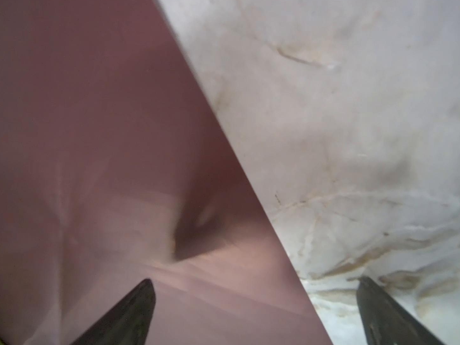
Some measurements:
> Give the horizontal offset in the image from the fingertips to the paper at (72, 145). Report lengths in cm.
Left 8.2 cm.
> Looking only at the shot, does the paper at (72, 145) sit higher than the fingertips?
Yes.
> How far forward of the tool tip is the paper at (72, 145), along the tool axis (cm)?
3.0 cm.
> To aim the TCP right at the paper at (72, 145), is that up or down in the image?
Up.
